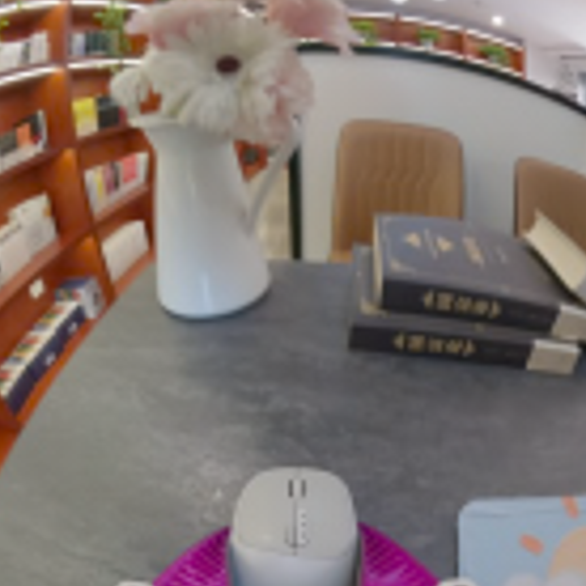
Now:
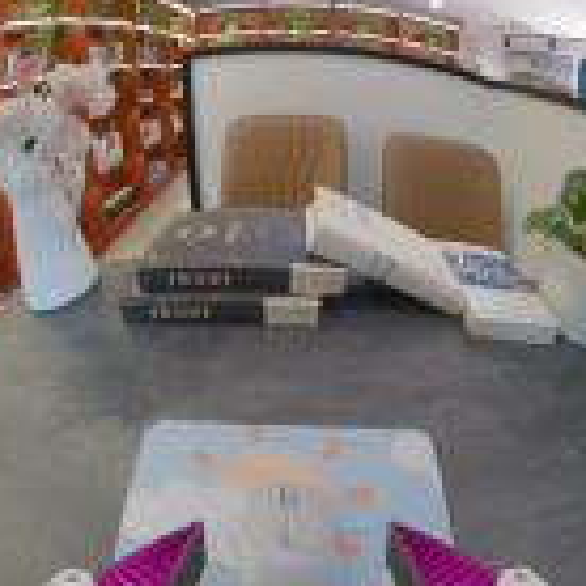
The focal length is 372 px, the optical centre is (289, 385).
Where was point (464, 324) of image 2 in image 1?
out of view
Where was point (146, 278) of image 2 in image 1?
[392, 293]
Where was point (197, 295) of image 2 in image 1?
[458, 325]
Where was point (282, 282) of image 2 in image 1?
[547, 322]
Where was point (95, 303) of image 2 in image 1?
[279, 315]
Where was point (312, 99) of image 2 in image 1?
[424, 110]
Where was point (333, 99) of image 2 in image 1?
[445, 113]
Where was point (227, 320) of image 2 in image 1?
[487, 361]
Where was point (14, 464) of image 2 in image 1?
hidden
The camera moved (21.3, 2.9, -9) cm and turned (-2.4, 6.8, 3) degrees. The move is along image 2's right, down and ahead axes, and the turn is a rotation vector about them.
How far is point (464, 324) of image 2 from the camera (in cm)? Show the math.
In image 1: out of view, so can't triangulate
Depth: about 42.5 cm
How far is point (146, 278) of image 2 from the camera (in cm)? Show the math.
In image 1: (392, 293)
Lens distortion: too large to triangulate
Depth: about 39.5 cm
